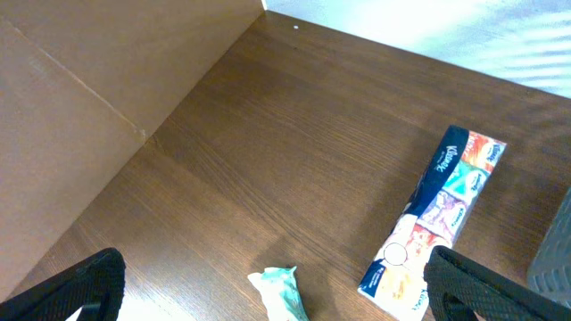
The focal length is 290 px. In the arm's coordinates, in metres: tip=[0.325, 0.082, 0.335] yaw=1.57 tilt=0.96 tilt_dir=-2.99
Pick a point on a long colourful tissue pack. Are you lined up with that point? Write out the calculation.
Long colourful tissue pack: at (431, 222)
Going straight down, the gripper lands at: (338, 301)
Error right in the picture ~ 0.124 m
Error up in the picture ~ 0.086 m
Picture right, in the arm's axes = (cos(yaw), sin(yaw)) = (cos(1.57), sin(1.57)) = (0.001, 1.000)
Picture up, in the arm's axes = (-sin(yaw), cos(yaw)) = (-1.000, 0.001)
Move = error right * picture right + error up * picture up = 0.124 * (0.001, 1.000) + 0.086 * (-1.000, 0.001) = (-0.086, 0.124) m
Target = tip + move = (0.325, 0.082) + (-0.086, 0.124) = (0.239, 0.206) m
Distance to move = sqrt((-0.086)**2 + 0.124**2) = 0.151 m
Lined up (within 0.02 m)? 0.151 >= 0.02, so no
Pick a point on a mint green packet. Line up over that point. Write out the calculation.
Mint green packet: at (274, 282)
Going straight down, the gripper lands at: (338, 301)
Error right in the picture ~ -0.078 m
Error up in the picture ~ 0.022 m
Picture right, in the arm's axes = (cos(yaw), sin(yaw)) = (cos(1.57), sin(1.57)) = (0.001, 1.000)
Picture up, in the arm's axes = (-sin(yaw), cos(yaw)) = (-1.000, 0.001)
Move = error right * picture right + error up * picture up = -0.078 * (0.001, 1.000) + 0.022 * (-1.000, 0.001) = (-0.022, -0.078) m
Target = tip + move = (0.325, 0.082) + (-0.022, -0.078) = (0.303, 0.004) m
Distance to move = sqrt((-0.022)**2 + (-0.078)**2) = 0.081 m
Lined up already (within 0.02 m)? 0.081 >= 0.02, so no
